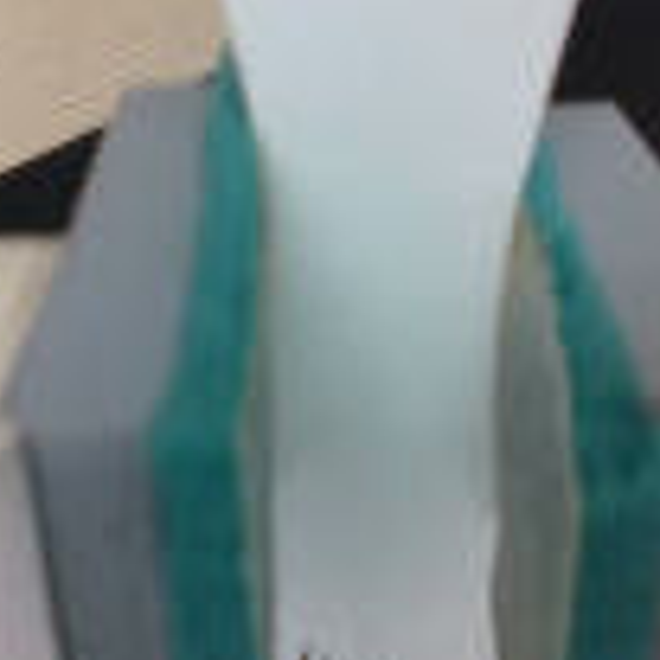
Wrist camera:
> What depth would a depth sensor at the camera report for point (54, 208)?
0.185 m
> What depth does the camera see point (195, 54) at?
0.175 m
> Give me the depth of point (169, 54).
0.175 m
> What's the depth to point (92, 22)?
0.172 m
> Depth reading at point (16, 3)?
0.171 m
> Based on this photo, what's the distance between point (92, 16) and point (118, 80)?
0.011 m
